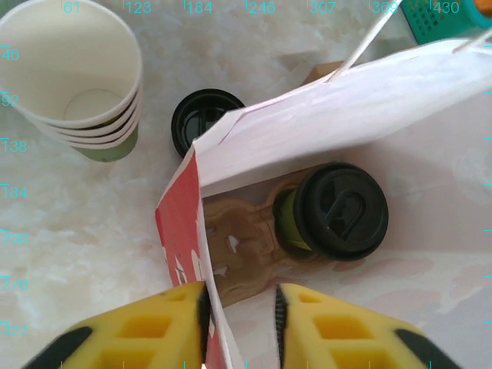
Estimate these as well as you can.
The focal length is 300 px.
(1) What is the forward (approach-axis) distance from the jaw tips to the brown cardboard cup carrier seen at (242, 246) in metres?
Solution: 0.198
